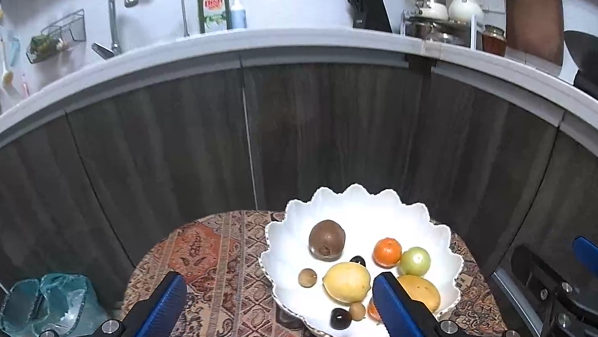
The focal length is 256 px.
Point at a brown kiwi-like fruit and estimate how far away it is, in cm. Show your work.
Location: (325, 238)
Endpoints: (323, 260), (330, 220)
Span in pixels = √((330 - 323)² + (260 - 220)²) = 41 px
True span ≈ 6.2 cm
Distance = focal length · true span / span in pixels = 256 · 6.2 / 41 = 38.7 cm
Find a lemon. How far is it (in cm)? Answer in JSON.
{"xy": [346, 281], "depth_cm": 29.7}
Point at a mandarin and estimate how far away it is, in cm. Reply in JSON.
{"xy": [386, 251], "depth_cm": 34.9}
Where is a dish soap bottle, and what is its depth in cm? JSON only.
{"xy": [211, 11], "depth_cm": 67.0}
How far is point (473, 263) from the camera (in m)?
0.345
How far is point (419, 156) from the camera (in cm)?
60.7
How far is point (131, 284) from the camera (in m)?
0.354
